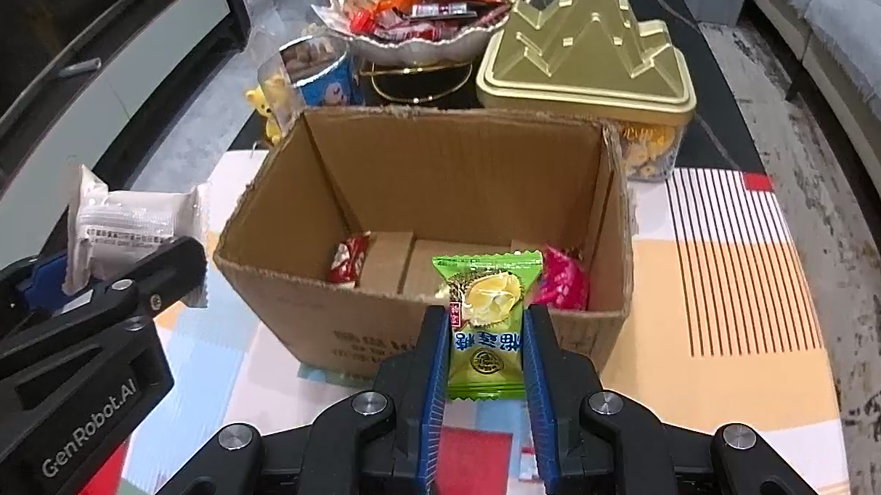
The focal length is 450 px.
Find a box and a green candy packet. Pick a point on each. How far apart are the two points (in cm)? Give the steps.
Box: pixel (428, 180), depth ≈ 35.6 cm
Green candy packet: pixel (488, 285), depth ≈ 11.9 cm
Difference in the image plane ≈ 6.0 cm
Depth difference = 35.6 − 11.9 = 23.7 cm
Distance = √(difference in the image plane² + depth difference²) = √(6.0² + 23.7²) = 24.4 cm
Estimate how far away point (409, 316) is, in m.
0.220
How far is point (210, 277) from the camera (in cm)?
40.4
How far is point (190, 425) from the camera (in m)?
0.299
